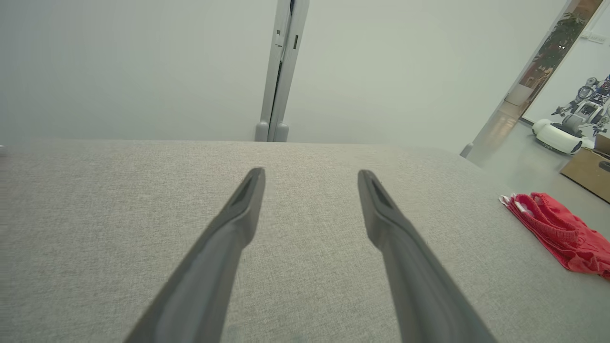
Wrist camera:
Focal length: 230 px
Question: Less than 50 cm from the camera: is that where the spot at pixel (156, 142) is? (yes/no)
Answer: Yes

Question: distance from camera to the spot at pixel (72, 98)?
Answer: 52.4 cm

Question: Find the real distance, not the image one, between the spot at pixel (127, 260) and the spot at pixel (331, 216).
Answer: 19.8 cm

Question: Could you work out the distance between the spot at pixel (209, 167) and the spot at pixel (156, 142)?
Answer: 10.9 cm

